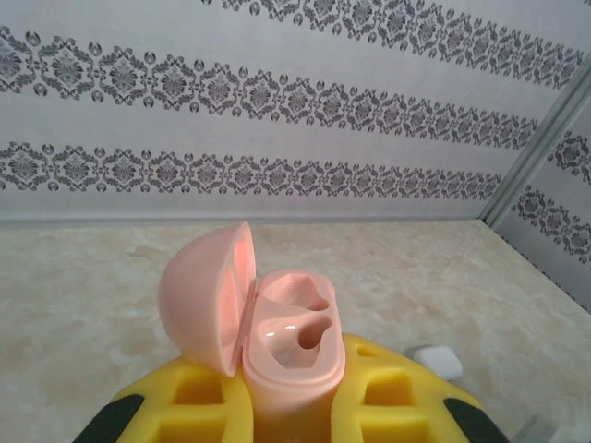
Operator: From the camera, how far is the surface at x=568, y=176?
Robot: 743 millimeters
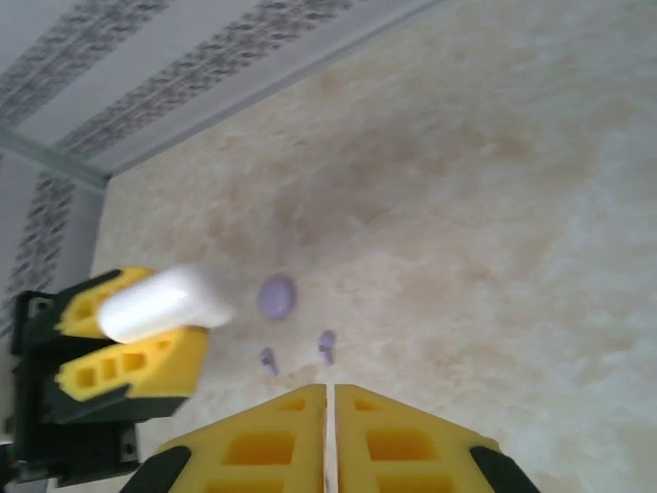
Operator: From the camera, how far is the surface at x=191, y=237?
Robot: 634 millimeters
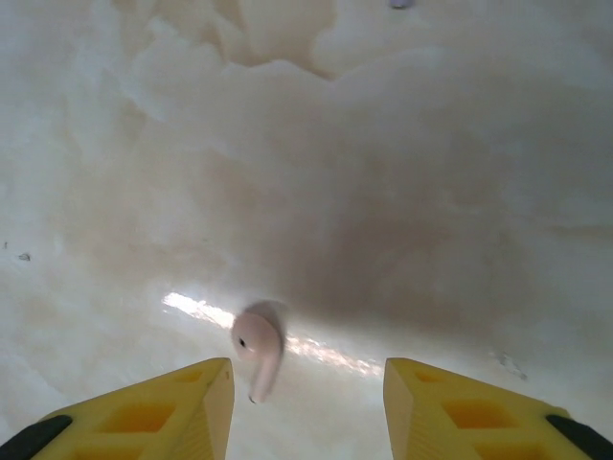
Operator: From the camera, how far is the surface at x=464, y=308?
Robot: 118 millimeters
